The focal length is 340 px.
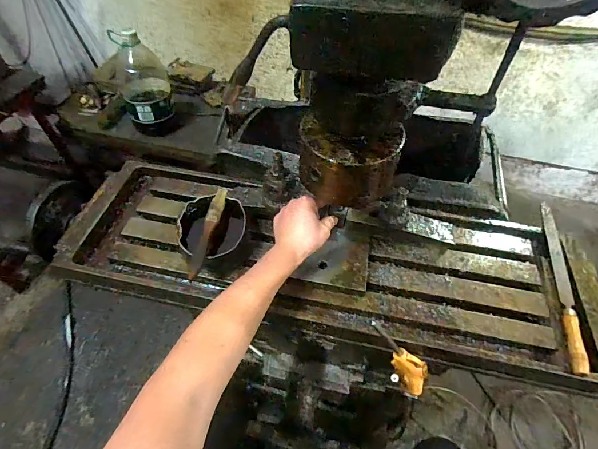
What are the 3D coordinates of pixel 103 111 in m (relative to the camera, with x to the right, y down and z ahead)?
(-0.882, -0.510, 1.517)

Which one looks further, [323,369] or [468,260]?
[323,369]

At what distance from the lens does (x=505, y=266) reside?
53.8 centimetres

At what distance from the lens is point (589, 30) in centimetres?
125.9

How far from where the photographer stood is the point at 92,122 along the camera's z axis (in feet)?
4.988

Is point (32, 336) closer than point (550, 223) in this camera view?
No

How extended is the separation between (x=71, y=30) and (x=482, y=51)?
1962 mm

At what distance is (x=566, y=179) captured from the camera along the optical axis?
5.786 feet

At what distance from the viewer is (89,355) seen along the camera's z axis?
4.238 ft

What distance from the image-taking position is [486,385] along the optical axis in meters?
1.260

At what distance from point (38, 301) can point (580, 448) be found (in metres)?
2.031

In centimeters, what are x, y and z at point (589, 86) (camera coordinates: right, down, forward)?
(115.1, -54.8, 139.1)

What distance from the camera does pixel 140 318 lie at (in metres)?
1.451

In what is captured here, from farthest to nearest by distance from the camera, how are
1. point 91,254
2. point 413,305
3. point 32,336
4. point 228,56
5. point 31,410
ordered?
point 228,56 > point 32,336 > point 31,410 > point 91,254 > point 413,305

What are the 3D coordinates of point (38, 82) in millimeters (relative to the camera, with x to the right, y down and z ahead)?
(-1286, -697, 1642)

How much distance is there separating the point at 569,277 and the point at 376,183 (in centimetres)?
34.1

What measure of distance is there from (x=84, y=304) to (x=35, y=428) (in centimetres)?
42.8

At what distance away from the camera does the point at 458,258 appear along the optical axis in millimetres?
545

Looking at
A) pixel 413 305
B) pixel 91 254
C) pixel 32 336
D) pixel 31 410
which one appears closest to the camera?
pixel 413 305

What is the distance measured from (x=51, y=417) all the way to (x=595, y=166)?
2.490 m

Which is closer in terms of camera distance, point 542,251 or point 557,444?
point 542,251

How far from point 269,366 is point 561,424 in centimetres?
116.2

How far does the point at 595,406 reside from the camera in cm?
127.0
